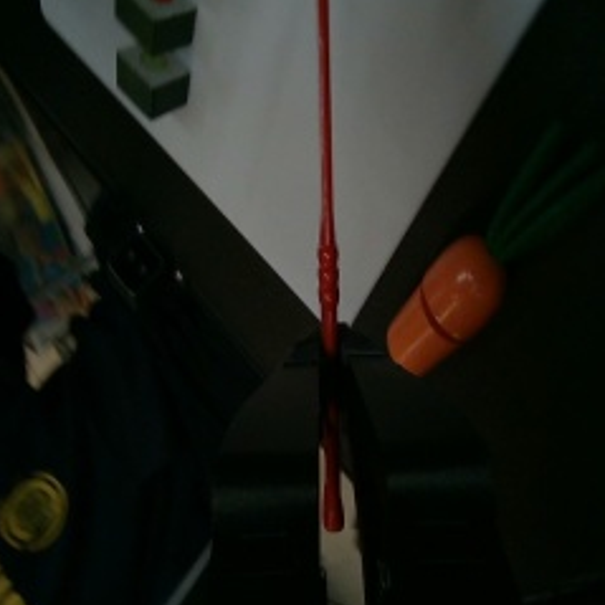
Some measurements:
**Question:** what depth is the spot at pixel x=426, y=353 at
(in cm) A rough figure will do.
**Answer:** Somewhere near 25 cm.

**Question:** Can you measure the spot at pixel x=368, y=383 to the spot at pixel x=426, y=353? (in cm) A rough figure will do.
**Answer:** Roughly 17 cm.

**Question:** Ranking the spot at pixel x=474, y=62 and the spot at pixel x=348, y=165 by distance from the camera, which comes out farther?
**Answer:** Farther: the spot at pixel x=348, y=165

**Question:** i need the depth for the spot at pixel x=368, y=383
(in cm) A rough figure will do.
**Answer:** The spot at pixel x=368, y=383 sits about 10 cm away.

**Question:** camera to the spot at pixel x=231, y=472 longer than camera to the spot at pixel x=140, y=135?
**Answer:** No.

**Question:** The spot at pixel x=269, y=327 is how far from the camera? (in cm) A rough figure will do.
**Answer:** Estimated at 39 cm.

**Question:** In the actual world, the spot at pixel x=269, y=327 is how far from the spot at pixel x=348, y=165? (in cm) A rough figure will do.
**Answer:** It's about 18 cm.

